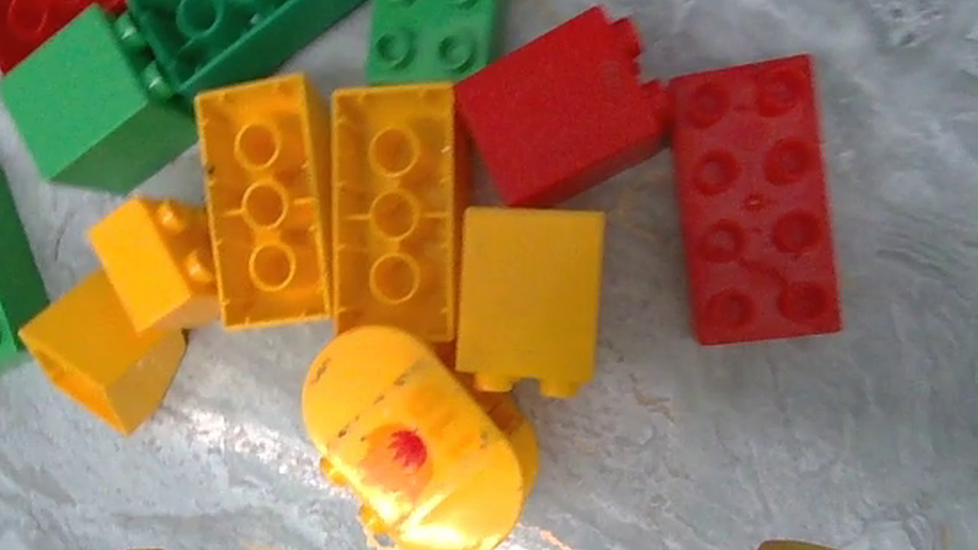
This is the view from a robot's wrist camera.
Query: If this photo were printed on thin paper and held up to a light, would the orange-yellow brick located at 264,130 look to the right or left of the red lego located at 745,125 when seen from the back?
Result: right
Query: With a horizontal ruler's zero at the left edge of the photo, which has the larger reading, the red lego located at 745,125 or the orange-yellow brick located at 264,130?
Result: the red lego
